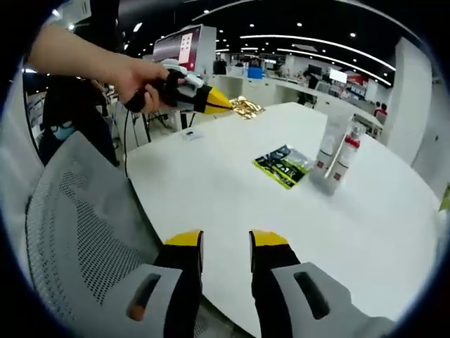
Roughly how long would you say the gold foil sachet is?
6 cm

Estimate depth: the gold foil sachet.
26 cm

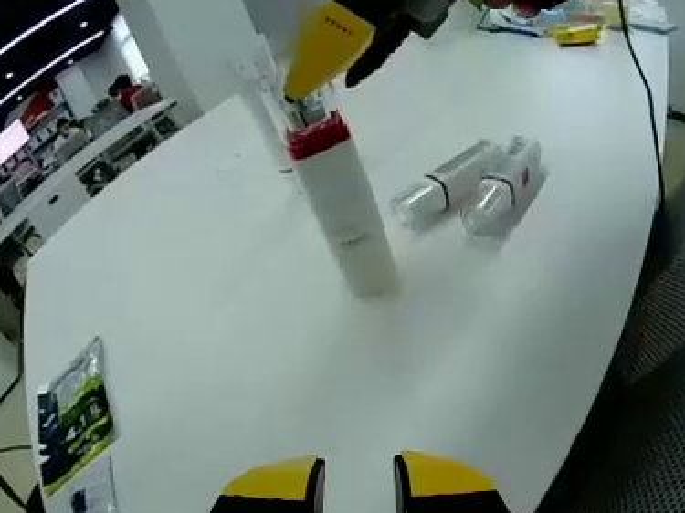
Estimate depth: the green leaflet.
28 cm

